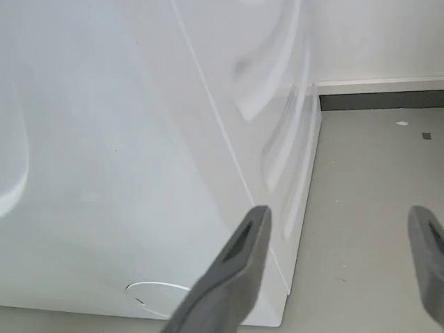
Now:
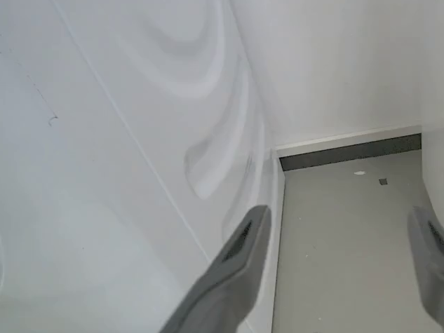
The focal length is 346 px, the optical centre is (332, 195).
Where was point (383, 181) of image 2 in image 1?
[426, 136]
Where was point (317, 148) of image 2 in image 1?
[360, 90]
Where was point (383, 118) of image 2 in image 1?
[439, 65]
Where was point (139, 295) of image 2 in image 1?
[171, 215]
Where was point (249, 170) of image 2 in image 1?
[291, 100]
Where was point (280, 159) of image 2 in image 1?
[320, 97]
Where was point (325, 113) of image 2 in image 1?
[377, 51]
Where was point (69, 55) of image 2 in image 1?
out of view
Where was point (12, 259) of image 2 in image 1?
[37, 155]
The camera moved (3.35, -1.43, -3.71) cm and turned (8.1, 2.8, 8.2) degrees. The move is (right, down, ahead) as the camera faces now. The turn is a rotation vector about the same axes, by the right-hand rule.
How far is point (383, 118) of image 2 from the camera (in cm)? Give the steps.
Same point in image 1: (439, 65)
Lens distortion: small
Without the rotation = (439, 65) rotated by (-8.1, -2.8, -8.2) degrees = (402, 108)
Disparity in x = 402 - 383 = 19 px
Pixels from centre = 402 - 332 = 70 px
Depth = (focal length * move right - pixels from centre * move ahead) / disparity = (346 * 3.35 - 70 * (-3.71)) / 19 = (1159.1 - (-259.7)) / 19 = 1418.8 / 19 = 74.7 cm
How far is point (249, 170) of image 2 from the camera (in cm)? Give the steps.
Same point in image 1: (291, 100)
Lens distortion: small
Without the rotation = (291, 100) rotated by (-8.1, -2.8, -8.2) degrees = (266, 158)
Disparity in x = 266 - 249 = 17 px
Pixels from centre = 266 - 332 = -66 px
Depth = (focal length * move right - pixels from centre * move ahead) / disparity = (346 * 3.35 - (-66) * (-3.71)) / 17 = (1159.1 - 244.86) / 17 = 914.24 / 17 = 53.8 cm
